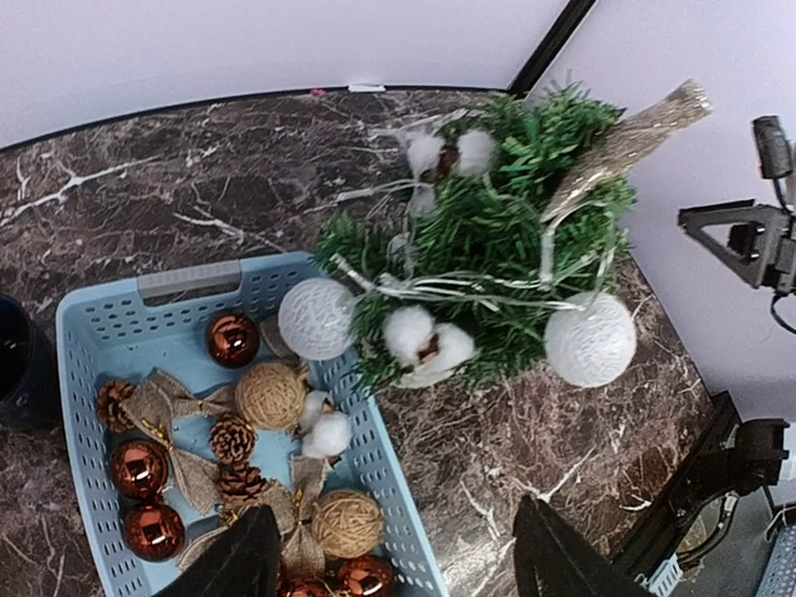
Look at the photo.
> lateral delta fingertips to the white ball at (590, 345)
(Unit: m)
Estimate: 0.095 m right.
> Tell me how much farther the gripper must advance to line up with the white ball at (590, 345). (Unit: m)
0.103 m forward.
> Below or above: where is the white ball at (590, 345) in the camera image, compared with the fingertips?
In the camera image, the white ball at (590, 345) is above the fingertips.
